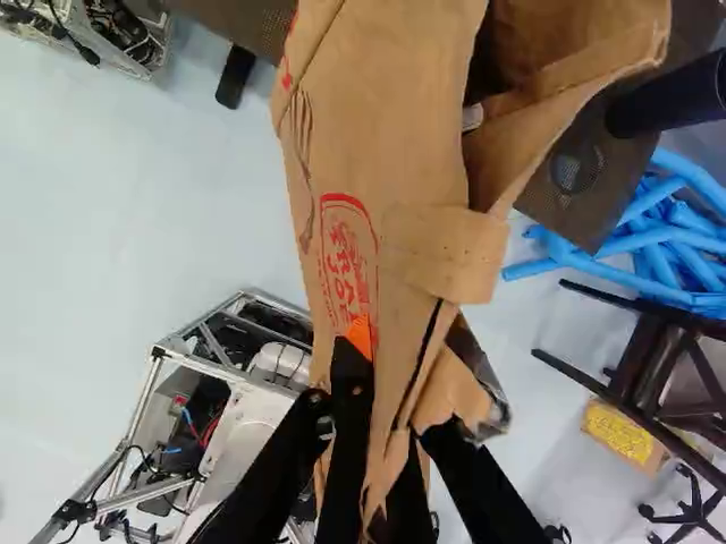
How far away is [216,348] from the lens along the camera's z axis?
0.565 meters

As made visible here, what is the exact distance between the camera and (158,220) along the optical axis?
998mm

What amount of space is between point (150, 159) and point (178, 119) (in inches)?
6.91

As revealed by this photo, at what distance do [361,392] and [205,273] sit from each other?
3.760 feet

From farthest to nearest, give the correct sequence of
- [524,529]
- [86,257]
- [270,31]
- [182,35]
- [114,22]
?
1. [86,257]
2. [182,35]
3. [114,22]
4. [270,31]
5. [524,529]

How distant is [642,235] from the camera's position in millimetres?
1022

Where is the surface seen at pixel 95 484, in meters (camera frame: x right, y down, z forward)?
(-0.548, 0.396, 0.504)

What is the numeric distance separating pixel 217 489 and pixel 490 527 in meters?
0.534

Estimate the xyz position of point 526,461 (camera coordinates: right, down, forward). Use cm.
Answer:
(80.6, 94.5, 141.0)

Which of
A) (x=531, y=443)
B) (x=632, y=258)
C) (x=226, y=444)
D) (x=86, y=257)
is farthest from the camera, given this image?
(x=531, y=443)

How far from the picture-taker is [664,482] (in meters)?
1.592

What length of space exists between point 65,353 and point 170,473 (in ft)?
2.933

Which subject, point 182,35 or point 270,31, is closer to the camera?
point 270,31

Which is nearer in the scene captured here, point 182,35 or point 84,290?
point 182,35

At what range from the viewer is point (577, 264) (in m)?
1.021

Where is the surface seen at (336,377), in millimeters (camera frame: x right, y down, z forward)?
(-19, 47, 135)

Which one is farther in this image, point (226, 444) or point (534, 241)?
point (534, 241)

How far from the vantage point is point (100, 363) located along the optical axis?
3.556ft

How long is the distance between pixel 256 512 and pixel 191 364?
0.533 metres

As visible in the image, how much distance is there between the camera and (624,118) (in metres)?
0.428

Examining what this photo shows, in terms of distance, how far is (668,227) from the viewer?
1.012 meters

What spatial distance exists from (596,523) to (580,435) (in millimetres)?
741

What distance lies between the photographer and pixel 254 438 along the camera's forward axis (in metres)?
0.547
